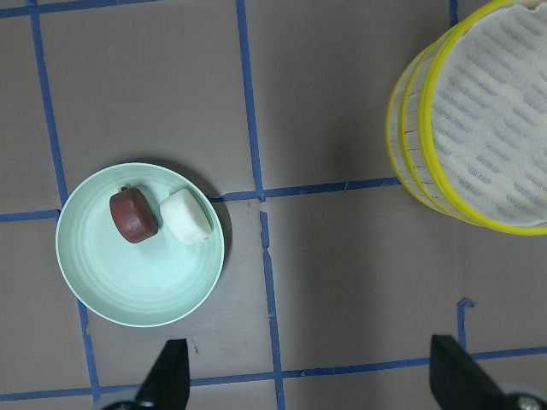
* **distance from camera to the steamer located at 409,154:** 39.6 cm
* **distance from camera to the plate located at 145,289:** 49.6 cm
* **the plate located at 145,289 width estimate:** 19.8 cm
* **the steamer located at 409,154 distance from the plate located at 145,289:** 35.0 cm
